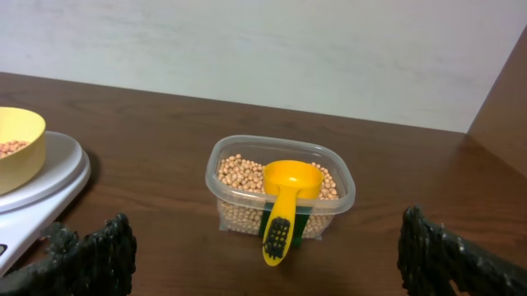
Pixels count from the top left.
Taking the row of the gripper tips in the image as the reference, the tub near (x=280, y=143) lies above it.
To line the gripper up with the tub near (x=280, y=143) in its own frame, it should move 2.3 centimetres to the right and 6.8 centimetres down.
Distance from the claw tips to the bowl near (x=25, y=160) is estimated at 27.2 centimetres.
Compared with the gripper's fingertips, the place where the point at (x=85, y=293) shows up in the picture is lower.
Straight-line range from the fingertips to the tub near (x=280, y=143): 25.5 centimetres.
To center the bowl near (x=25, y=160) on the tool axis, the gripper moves 22.4 centimetres to the left and 4.5 centimetres down.
